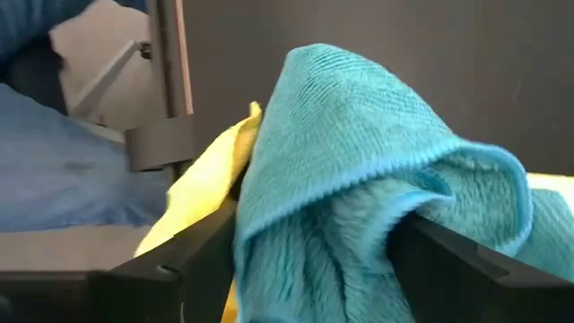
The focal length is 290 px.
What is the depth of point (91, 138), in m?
0.48
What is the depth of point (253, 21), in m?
0.16
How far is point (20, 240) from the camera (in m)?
0.58
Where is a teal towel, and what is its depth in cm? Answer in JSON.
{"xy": [360, 179], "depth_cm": 8.1}
